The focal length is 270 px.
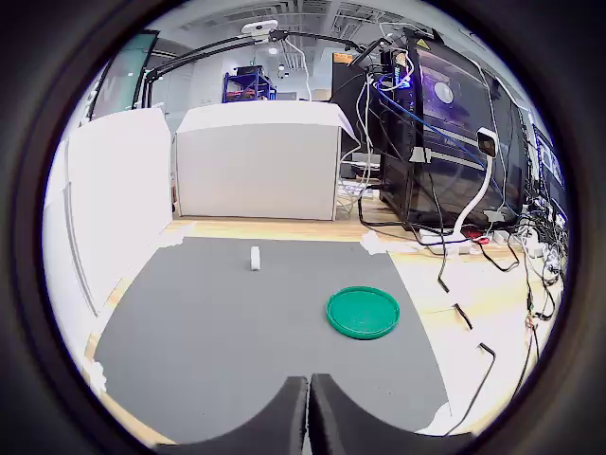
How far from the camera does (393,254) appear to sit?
1.382ft

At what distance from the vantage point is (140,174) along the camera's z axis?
0.364 metres

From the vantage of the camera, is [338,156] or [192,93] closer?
[338,156]

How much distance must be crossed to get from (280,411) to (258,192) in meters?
0.497

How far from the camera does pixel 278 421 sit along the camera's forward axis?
0.043 m

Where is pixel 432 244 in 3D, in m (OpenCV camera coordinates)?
(0.221, 0.016, 0.422)

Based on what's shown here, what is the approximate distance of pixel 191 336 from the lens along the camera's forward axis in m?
0.238

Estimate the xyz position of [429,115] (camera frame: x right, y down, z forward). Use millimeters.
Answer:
(239, -233, 406)

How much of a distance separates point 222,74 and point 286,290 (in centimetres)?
491.1

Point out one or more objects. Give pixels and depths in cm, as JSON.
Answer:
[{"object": "green lid", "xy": [364, 313], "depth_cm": 28.6}, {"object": "white terminal", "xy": [256, 258], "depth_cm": 36.6}]

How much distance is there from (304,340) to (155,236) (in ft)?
1.206

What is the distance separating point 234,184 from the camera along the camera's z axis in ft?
1.682

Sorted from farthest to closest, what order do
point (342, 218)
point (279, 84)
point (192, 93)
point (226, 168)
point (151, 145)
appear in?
point (279, 84), point (192, 93), point (342, 218), point (226, 168), point (151, 145)

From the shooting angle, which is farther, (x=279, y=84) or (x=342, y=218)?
(x=279, y=84)

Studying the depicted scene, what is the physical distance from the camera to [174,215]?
1.824ft

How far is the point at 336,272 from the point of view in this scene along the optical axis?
371mm

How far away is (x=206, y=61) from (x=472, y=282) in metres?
5.286

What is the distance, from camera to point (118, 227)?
30.5 centimetres
